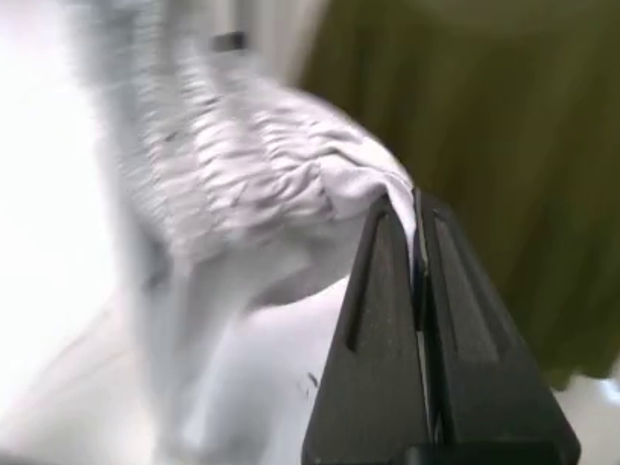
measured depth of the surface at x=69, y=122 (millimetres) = 1793
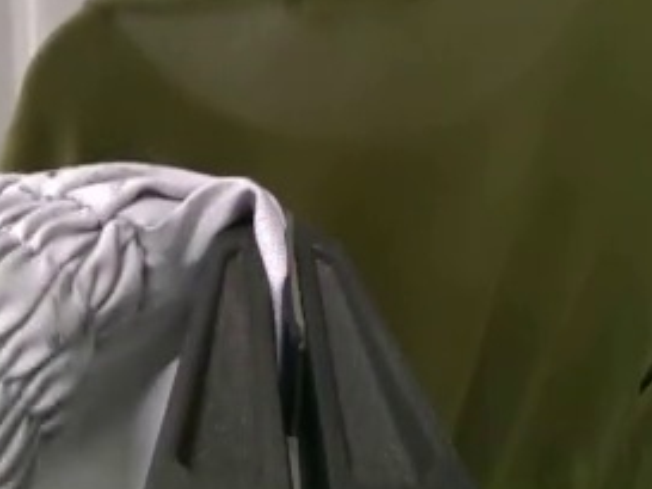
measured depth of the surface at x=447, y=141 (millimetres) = 363
